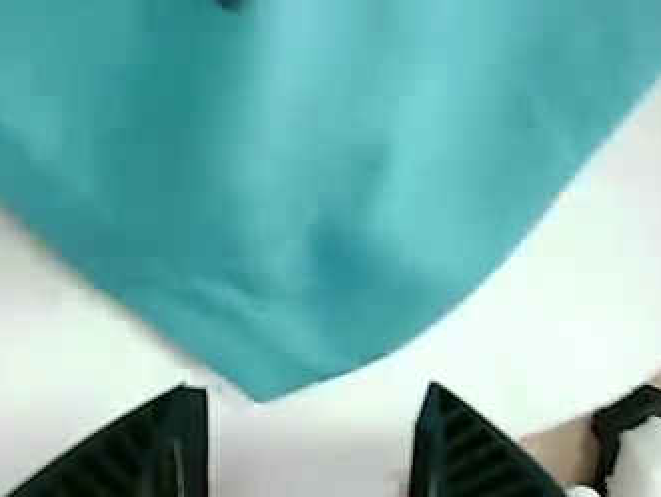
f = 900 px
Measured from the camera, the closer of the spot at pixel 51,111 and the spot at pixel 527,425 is the spot at pixel 51,111.
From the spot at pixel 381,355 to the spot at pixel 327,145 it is 5.3 centimeters.
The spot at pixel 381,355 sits 19.7 centimeters from the camera.
